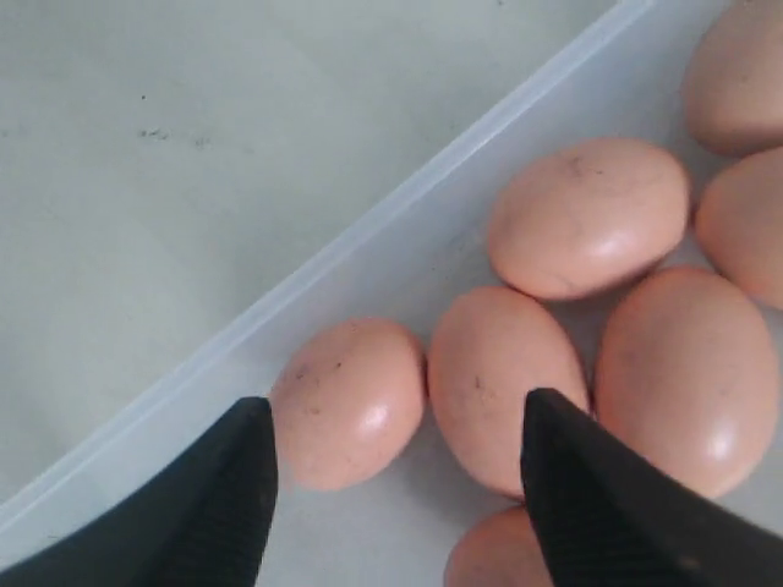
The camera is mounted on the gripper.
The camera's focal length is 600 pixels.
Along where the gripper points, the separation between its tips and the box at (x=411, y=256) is 4 in.
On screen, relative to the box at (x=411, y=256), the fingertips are lower.
